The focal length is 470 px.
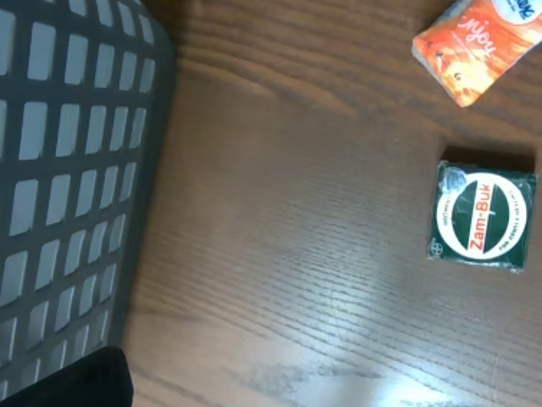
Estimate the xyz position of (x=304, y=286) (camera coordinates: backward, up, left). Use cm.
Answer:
(-35.0, -6.2, -2.5)

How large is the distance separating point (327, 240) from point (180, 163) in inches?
4.97

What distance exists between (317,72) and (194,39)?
0.095 m

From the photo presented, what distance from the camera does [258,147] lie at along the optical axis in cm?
34.8

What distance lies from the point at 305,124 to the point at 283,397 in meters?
0.212

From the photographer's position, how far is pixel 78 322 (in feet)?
1.047

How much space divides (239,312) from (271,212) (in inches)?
3.33

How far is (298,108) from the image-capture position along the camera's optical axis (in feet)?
1.096

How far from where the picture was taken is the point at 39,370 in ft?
0.959

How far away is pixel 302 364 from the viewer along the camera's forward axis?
35.9 centimetres

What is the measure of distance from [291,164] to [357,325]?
128mm

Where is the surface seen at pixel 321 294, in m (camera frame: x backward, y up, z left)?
(-0.347, -0.067, -0.038)

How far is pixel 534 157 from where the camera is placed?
0.930 ft

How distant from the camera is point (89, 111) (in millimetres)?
264

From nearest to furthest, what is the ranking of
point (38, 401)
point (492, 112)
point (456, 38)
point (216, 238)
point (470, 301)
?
1. point (38, 401)
2. point (456, 38)
3. point (492, 112)
4. point (470, 301)
5. point (216, 238)

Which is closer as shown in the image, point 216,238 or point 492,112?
point 492,112

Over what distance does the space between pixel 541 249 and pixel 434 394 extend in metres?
0.132

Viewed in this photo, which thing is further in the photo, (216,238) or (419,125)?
(216,238)

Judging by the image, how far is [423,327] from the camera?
1.062ft

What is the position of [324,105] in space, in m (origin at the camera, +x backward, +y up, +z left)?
(-0.327, 0.069, -0.038)

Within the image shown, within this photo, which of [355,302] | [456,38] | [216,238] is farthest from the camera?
[216,238]

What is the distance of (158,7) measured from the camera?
35.9 centimetres

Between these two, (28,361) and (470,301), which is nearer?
(28,361)
